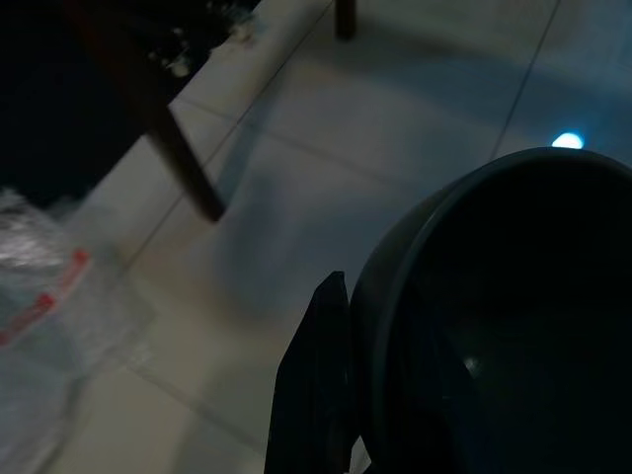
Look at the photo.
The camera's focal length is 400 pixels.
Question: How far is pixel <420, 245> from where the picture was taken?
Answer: 7.3 cm

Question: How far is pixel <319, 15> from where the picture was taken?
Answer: 101.1 cm

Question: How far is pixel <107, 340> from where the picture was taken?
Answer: 72.6 cm

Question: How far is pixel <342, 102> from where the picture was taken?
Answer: 91.0 cm

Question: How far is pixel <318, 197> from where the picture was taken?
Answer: 83.8 cm

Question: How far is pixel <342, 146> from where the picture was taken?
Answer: 87.1 cm

